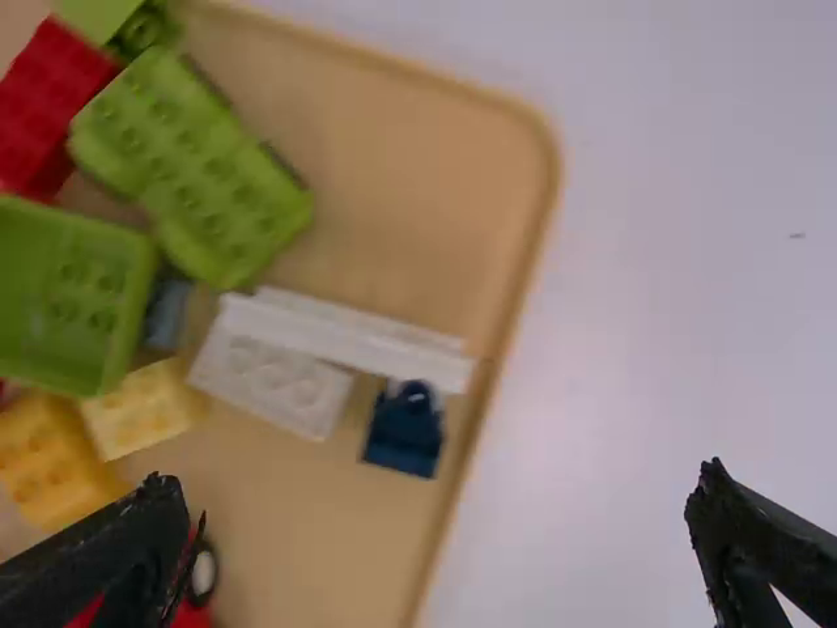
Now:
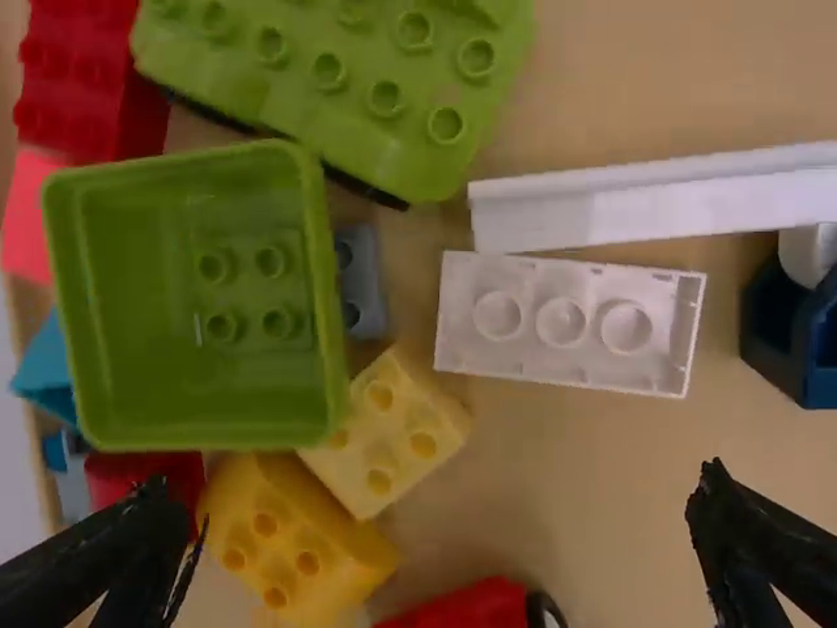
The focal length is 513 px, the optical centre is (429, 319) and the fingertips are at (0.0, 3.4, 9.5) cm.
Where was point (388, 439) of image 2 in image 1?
[140, 413]
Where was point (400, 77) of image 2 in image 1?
[226, 215]
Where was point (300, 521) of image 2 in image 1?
[59, 449]
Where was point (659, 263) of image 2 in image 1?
[343, 366]
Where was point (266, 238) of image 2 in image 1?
[111, 270]
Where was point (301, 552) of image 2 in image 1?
[52, 470]
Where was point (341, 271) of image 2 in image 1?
[154, 303]
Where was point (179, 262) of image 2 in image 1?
[46, 264]
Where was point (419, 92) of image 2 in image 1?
[233, 226]
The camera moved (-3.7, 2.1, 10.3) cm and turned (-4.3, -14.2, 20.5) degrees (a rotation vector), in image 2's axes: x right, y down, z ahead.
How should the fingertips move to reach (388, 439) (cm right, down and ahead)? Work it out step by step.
In image 1: (140, 413)
Lens distortion: small
With the camera's turn undone = (140, 413) rotated by (4.3, 14.2, -20.5) degrees = (328, 432)
Disparity in x = 328 - 388 = -60 px
Pixels from centre = 328 - 429 = -101 px
Depth = (focal length × move right - pixels from centre × move ahead) / disparity = (513 × (-3.7) - (-101) × 10.3) / (-60) = (-1898.1 - (-1040.3)) / (-60) = -857.8 / (-60) = 14.3 cm
Right of the camera = (x - centre x) × depth / focal length = (388 - 429) × 14.3 / 513 = -1.1 cm
Down from the camera = (y - centre y) × depth / focal length = (439 - 319) × 14.3 / 513 = 3.3 cm
Offset = (right, down, depth) - fingertips = (-1.1, 3.3, 14.3) - (0.0, 3.4, 9.5) = (-1.1, -0.1, 4.8) cm
Would closing now pinch that exact spot? no
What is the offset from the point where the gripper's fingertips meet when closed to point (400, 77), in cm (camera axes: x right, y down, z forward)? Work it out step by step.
In image 1: (226, 215)
Lens distortion: small
With the camera's turn undone = (226, 215) rotated by (4.3, 14.2, -20.5) degrees = (330, 236)
Disparity in y = 236 - 77 = 159 px
Pixels from centre = 236 - 319 = -83 px
Depth = (focal length × move down - pixels from centre × move ahead) / disparity = (513 × 2.1 - (-83) × 10.3) / 159 = (1077.3 - (-854.9)) / 159 = 1932.2 / 159 = 12.2 cm
Right of the camera = (x - centre x) × depth / focal length = (400 - 429) × 12.2 / 513 = -0.7 cm
Down from the camera = (y - centre y) × depth / focal length = (77 - 319) × 12.2 / 513 = -5.8 cm
Offset = (right, down, depth) - fingertips = (-0.7, -5.8, 12.2) - (0.0, 3.4, 9.5) = (-0.7, -9.2, 2.7) cm
Would closing now pinch that exact spot? no
